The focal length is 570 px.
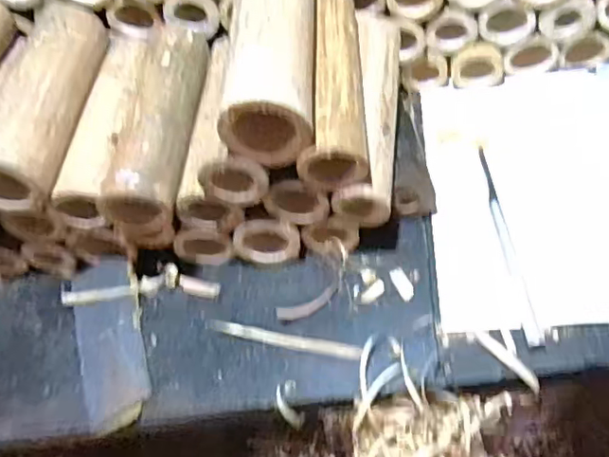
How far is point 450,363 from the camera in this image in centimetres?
40.8

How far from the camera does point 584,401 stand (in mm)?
849

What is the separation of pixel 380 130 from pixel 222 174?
12.4 cm

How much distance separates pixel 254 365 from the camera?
1.433 ft

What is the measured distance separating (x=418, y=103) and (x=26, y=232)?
0.368 m

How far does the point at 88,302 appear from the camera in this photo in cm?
50.0

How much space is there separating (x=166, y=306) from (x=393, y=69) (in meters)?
0.269

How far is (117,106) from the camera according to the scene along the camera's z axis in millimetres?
493

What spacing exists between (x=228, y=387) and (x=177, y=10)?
31.5cm

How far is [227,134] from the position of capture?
1.200 ft

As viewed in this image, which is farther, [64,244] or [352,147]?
[64,244]

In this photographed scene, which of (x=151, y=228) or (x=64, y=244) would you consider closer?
(x=151, y=228)

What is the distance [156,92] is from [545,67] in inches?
14.63

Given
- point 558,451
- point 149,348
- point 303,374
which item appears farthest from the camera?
point 558,451

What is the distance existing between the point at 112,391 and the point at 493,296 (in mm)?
311

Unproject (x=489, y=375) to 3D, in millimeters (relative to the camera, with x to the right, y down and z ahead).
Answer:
(133, 105, 397)

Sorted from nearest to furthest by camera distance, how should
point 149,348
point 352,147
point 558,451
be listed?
1. point 352,147
2. point 149,348
3. point 558,451

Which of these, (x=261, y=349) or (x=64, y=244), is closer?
(x=261, y=349)

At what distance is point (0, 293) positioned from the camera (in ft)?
1.744

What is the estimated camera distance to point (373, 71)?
45.9cm

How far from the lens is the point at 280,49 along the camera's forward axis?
14.59 inches

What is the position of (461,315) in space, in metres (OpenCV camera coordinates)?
(0.132, 0.072, 0.464)

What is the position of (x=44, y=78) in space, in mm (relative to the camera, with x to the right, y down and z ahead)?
(-196, -115, 467)
